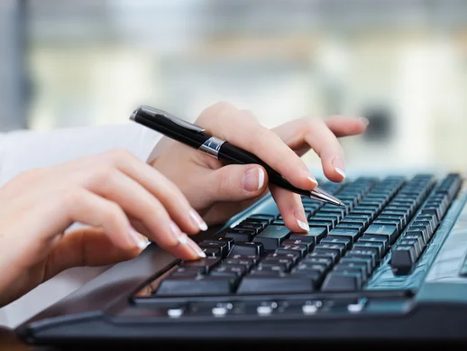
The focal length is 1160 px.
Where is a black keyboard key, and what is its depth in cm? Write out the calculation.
Pixel: (196, 286)
Edges: (158, 288), (234, 284)
Apparent size = sqrt((234 - 158)^2 + (288 - 284)^2) = 76 px
True size ≈ 3.3 cm
Depth = focal length * true size / apparent size = 1160 * 3.3 / 76 = 50.4 cm
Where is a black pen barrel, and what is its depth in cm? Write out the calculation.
Pixel: (252, 159)
Edges: (220, 146), (309, 195)
Apparent size = sqrt((309 - 220)^2 + (195 - 146)^2) = 102 px
True size ≈ 5.9 cm
Depth = focal length * true size / apparent size = 1160 * 5.9 / 102 = 67.1 cm
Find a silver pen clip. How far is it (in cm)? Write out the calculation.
Pixel: (168, 116)
Edges: (135, 109), (204, 129)
Apparent size = sqrt((204 - 135)^2 + (129 - 109)^2) = 72 px
True size ≈ 4.2 cm
Depth = focal length * true size / apparent size = 1160 * 4.2 / 72 = 67.7 cm
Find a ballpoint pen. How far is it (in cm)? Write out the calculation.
Pixel: (218, 148)
Edges: (135, 110), (343, 206)
Apparent size = sqrt((343 - 135)^2 + (206 - 110)^2) = 229 px
True size ≈ 13.4 cm
Depth = focal length * true size / apparent size = 1160 * 13.4 / 229 = 67.9 cm
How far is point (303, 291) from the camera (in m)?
0.487
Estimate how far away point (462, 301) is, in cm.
46.3
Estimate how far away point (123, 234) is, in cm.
54.3
